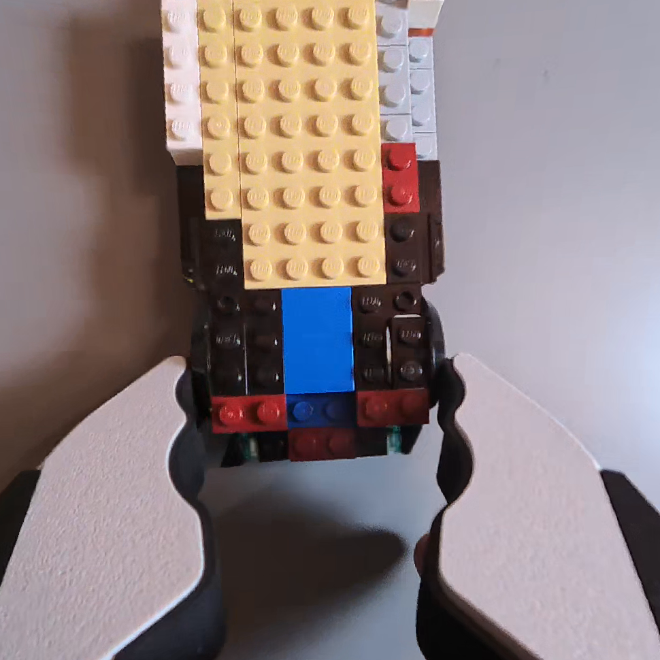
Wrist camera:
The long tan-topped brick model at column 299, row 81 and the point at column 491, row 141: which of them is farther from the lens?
the point at column 491, row 141
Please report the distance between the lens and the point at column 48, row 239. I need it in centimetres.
roughly 14.5 cm
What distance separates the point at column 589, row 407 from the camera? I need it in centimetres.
roughly 15.6 cm
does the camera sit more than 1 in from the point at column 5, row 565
yes
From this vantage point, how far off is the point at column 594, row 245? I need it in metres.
roughly 0.161 m
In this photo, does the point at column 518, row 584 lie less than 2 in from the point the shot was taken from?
no
